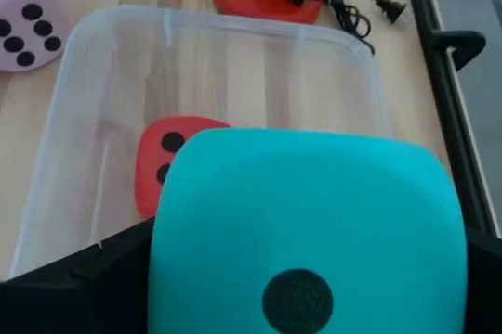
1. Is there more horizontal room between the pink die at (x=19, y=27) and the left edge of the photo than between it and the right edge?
no
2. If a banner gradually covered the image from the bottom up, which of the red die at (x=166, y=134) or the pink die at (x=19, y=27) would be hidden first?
the red die
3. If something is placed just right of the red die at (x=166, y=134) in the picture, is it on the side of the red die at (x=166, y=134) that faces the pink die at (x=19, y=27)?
no
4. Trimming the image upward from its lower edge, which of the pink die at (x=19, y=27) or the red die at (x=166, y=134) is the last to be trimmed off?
the pink die
